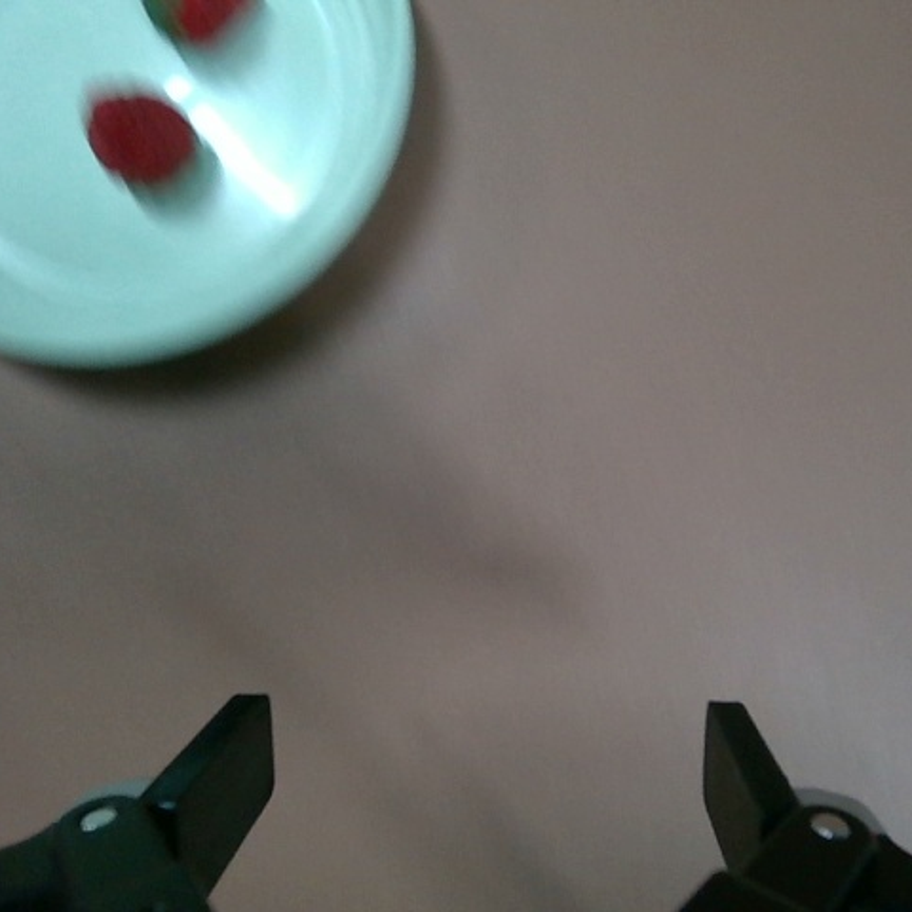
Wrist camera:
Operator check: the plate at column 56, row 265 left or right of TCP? left
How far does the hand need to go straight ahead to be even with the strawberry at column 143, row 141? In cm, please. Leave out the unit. 8.5
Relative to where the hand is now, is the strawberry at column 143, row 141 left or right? left
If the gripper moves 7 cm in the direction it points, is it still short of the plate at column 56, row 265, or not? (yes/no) yes
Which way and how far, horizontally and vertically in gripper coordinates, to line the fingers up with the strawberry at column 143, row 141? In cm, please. left 11.6 and up 15.9
